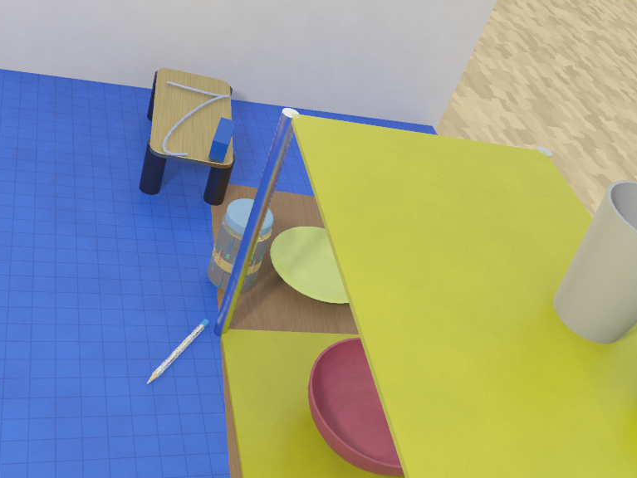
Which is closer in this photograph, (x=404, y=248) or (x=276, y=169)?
(x=404, y=248)

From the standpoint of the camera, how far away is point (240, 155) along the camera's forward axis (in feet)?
3.954

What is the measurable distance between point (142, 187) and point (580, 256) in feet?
2.173

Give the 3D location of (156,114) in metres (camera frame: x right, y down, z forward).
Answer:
(-0.229, -0.176, 1.076)

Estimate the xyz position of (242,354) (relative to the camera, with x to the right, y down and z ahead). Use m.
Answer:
(-0.089, 0.136, 0.888)

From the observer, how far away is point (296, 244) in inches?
41.80

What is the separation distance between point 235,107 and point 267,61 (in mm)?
95

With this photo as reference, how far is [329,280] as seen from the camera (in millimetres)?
1036

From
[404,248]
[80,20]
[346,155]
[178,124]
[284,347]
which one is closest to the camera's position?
[404,248]

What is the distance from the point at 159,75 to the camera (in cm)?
115.9

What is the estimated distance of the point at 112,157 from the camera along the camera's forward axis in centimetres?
110.4

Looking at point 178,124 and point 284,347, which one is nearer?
point 284,347

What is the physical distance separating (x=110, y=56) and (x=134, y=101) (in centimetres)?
7.8

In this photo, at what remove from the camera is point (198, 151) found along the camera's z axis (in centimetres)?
104.0

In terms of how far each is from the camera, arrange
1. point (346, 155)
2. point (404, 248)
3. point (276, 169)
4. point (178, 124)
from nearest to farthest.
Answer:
point (404, 248), point (346, 155), point (276, 169), point (178, 124)

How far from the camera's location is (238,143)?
48.44 inches

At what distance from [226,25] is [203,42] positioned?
0.158 ft

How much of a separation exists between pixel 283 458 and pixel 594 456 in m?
0.379

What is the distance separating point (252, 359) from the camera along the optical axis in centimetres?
88.7

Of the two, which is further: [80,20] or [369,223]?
[80,20]

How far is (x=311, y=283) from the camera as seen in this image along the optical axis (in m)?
1.021

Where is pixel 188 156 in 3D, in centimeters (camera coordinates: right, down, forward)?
(-17.5, -11.1, 102.5)

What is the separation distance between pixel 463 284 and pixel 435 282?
0.98 inches
